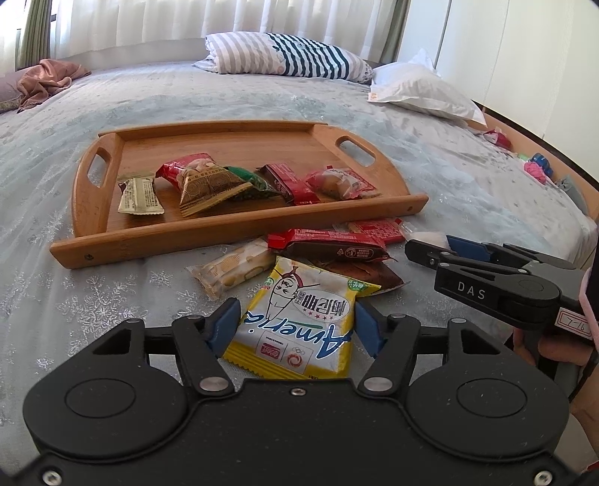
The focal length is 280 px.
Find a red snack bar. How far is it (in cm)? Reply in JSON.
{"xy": [294, 243], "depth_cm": 20.4}
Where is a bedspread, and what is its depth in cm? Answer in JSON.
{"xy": [65, 304], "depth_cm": 14.0}
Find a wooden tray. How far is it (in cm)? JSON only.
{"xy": [107, 235], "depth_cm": 16.8}
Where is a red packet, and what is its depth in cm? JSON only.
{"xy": [385, 230], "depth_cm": 26.6}
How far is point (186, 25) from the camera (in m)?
1.160
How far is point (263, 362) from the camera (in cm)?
14.1
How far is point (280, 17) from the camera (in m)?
1.313
